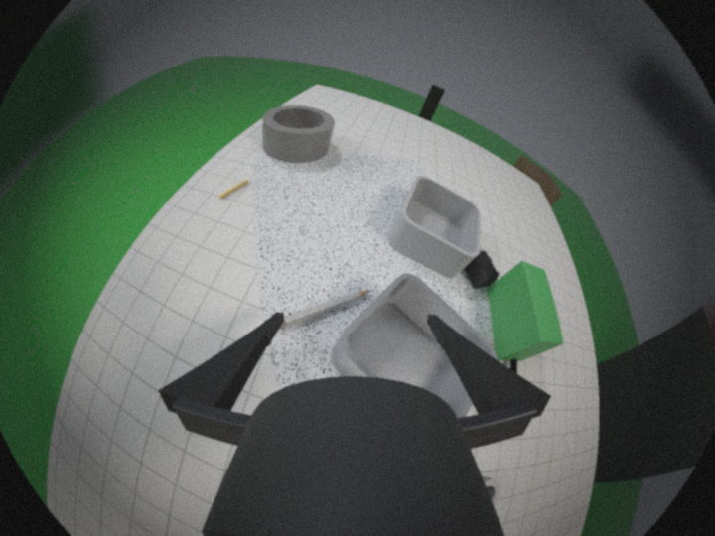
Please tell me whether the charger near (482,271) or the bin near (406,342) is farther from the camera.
The charger.
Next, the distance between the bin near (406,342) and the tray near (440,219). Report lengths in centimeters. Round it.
19cm.
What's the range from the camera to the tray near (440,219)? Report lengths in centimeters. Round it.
32cm.
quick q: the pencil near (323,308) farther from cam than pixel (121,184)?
Nope.
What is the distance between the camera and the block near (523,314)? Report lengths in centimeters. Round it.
20cm.
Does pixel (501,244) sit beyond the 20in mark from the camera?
Nope.
